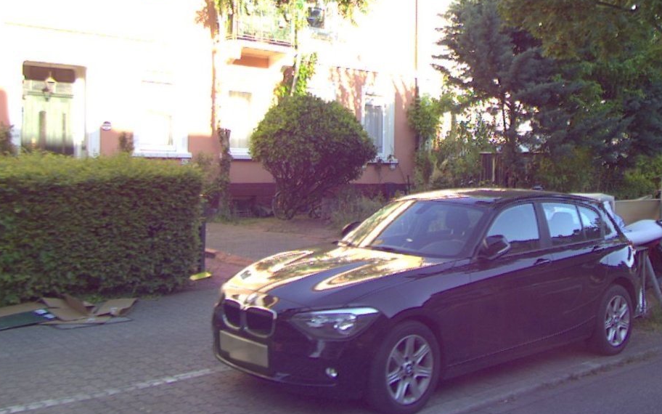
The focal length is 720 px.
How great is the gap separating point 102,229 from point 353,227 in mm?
3319

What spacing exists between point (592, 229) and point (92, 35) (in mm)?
12627

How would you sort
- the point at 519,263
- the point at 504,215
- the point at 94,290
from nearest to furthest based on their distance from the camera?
the point at 519,263 < the point at 504,215 < the point at 94,290

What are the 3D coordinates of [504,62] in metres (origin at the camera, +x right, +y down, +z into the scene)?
(3.29, -2.64, 13.58)

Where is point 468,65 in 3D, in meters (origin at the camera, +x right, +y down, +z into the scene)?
(2.68, -2.66, 13.95)

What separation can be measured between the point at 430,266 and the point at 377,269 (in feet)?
1.18

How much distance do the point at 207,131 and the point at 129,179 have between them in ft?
31.0

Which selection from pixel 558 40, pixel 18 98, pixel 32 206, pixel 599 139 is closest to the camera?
pixel 32 206

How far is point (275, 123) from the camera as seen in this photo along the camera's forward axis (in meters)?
15.5

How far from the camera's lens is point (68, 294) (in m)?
8.09

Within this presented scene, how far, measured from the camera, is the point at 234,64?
18170mm

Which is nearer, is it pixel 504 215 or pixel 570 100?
pixel 504 215

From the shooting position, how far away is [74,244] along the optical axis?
811 cm

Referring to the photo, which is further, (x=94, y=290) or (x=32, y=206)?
(x=94, y=290)

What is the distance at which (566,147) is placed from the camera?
44.5 ft

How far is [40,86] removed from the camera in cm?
1609

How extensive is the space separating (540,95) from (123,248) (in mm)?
8365

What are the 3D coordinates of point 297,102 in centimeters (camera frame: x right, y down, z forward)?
(-73, -219, 1559)

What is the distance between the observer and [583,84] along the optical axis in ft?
47.5

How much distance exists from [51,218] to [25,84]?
9.18 meters

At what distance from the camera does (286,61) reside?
1824cm

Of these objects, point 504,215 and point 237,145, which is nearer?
point 504,215

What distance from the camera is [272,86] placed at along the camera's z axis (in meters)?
18.9
